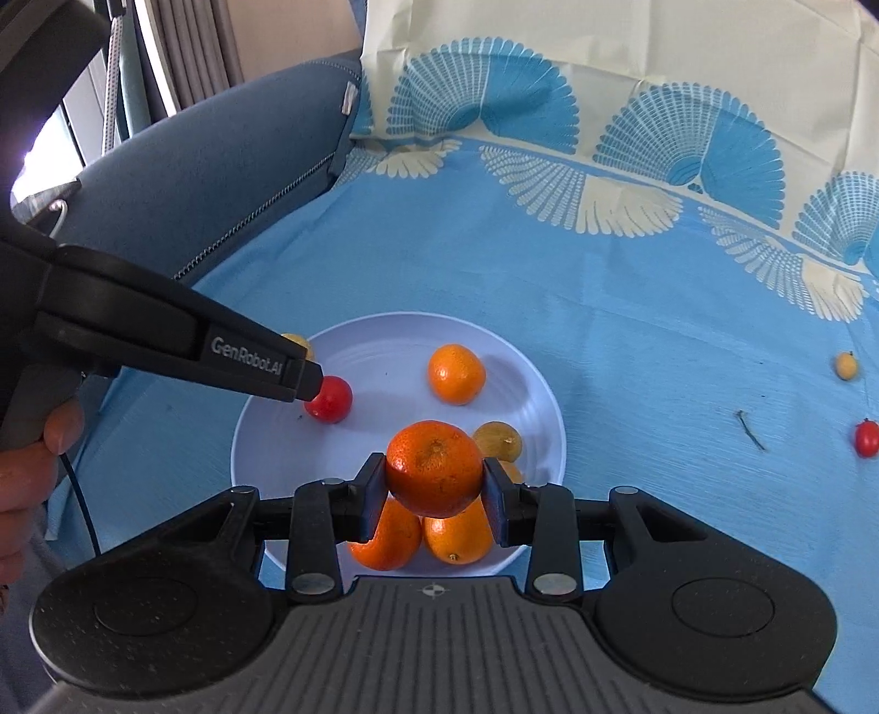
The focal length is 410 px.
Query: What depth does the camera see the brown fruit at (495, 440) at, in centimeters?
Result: The camera is 22.0 cm from the brown fruit at (495, 440).
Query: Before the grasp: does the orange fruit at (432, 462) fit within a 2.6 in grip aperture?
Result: yep
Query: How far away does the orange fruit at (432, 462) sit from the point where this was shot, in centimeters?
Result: 12.4 cm or so.
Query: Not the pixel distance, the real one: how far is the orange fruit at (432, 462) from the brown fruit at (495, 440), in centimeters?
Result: ~10.3 cm
